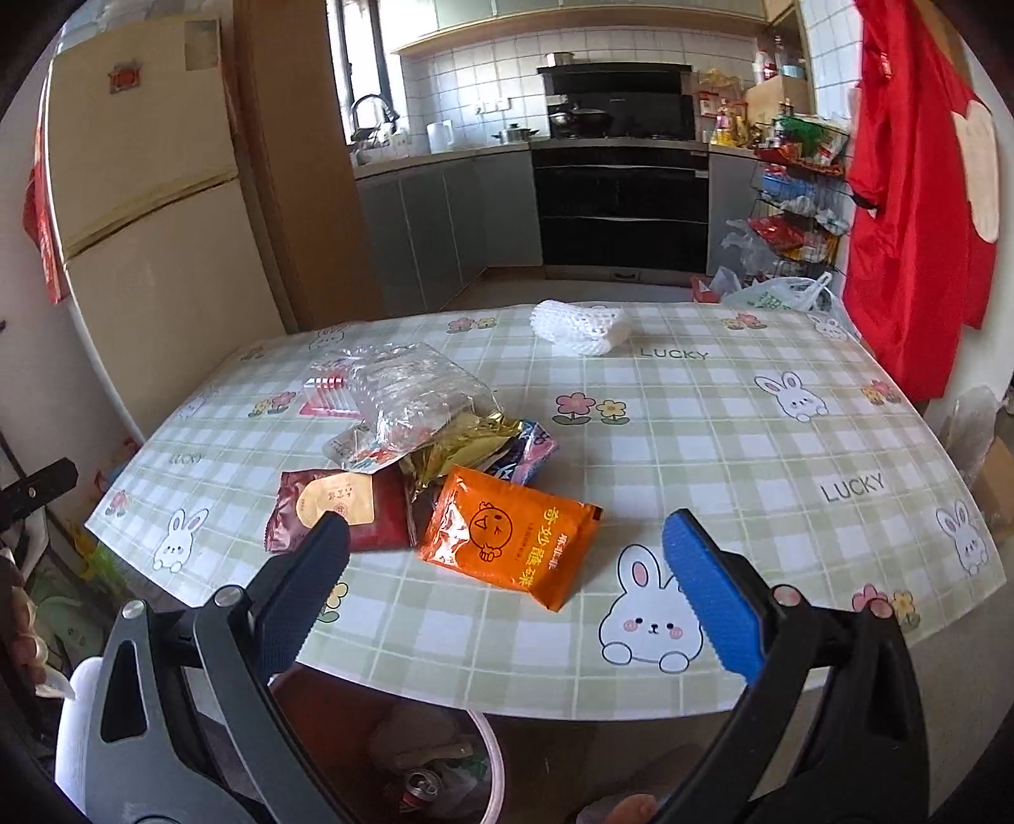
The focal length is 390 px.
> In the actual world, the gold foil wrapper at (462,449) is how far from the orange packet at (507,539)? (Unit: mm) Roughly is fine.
Roughly 86 mm in a straight line.
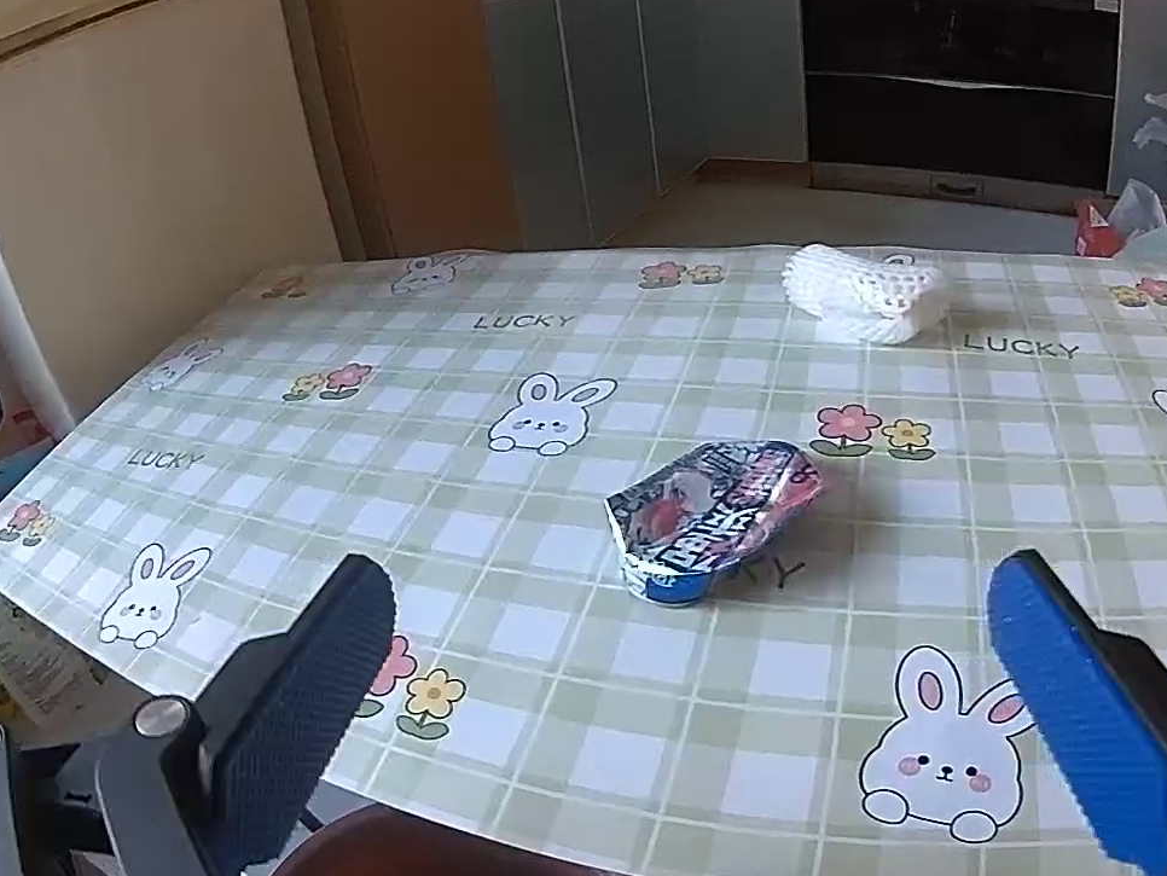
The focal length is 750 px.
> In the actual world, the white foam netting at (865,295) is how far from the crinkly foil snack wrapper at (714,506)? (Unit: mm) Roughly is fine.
Roughly 230 mm in a straight line.
